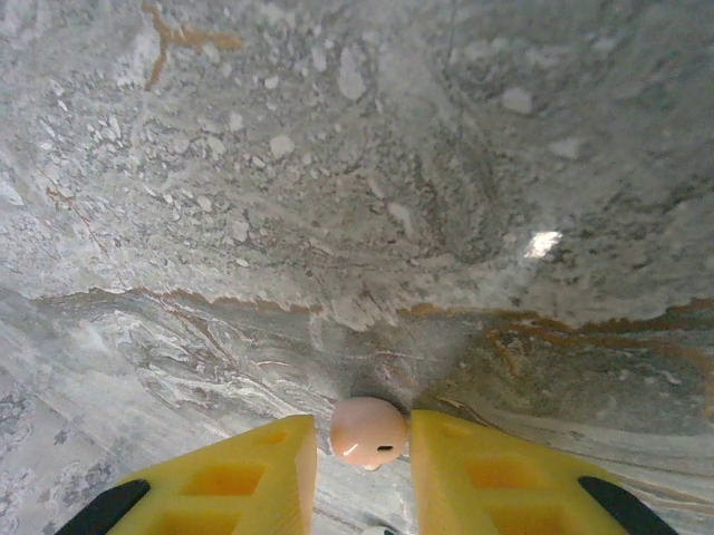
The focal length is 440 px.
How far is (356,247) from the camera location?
0.220 ft

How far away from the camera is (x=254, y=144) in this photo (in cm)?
6.3

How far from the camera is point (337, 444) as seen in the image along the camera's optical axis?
0.309 ft

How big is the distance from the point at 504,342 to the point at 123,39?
0.071 metres

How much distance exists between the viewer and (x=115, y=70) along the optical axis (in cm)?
6.6

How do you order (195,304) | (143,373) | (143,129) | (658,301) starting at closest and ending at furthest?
(658,301), (143,129), (195,304), (143,373)

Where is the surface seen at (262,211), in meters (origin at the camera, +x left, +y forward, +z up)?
(0.016, 0.072, 0.009)

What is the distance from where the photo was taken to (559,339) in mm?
60

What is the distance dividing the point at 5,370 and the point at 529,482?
0.526m

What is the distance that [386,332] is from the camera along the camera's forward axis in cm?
7.8

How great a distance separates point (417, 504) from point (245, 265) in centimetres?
5.7

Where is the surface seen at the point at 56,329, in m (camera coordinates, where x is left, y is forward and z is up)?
(0.136, 0.195, -0.028)

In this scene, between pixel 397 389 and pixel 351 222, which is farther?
pixel 397 389

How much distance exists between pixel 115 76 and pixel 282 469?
0.217ft

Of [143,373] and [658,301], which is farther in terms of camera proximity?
[143,373]

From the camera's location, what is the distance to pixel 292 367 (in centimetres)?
10.5

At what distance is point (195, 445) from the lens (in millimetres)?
218
